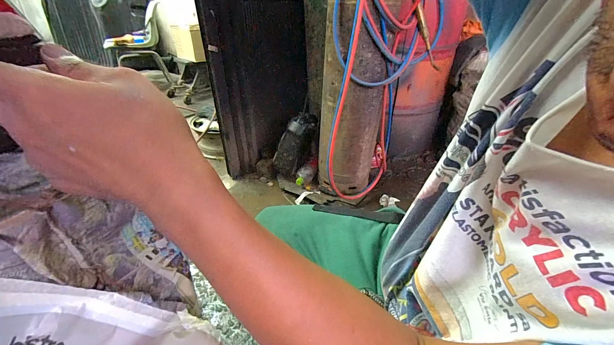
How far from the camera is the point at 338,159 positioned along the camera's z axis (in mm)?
1154

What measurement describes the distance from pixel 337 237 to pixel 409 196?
33.81 inches

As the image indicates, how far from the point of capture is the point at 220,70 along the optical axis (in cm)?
118.0

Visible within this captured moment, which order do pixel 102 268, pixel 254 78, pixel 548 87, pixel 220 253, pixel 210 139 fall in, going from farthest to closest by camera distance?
pixel 210 139 > pixel 254 78 > pixel 102 268 > pixel 548 87 > pixel 220 253

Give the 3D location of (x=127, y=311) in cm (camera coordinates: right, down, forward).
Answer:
(-16.1, 12.5, 24.0)

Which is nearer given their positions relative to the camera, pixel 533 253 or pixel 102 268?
pixel 533 253

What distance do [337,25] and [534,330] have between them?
91.5 cm

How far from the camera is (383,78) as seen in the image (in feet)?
3.199

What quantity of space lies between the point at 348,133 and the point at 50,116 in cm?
99.2

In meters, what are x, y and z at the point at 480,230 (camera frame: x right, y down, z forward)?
(0.168, 0.056, 0.259)

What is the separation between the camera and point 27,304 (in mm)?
185

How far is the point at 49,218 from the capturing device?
7.48 inches

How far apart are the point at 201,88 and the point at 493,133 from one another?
2.418 metres

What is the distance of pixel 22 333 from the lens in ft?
0.608

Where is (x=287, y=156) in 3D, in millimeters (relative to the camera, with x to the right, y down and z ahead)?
(-89, -76, 1252)

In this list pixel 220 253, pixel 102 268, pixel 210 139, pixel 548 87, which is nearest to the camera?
pixel 220 253

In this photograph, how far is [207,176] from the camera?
0.173m

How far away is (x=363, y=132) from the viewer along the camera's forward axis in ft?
3.608

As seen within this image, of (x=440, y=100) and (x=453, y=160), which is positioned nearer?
(x=453, y=160)

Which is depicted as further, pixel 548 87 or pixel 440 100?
pixel 440 100

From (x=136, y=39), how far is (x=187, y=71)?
0.521 metres

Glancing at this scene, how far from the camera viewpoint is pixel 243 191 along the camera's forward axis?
1.275 m

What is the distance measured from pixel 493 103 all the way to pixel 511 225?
0.102 meters
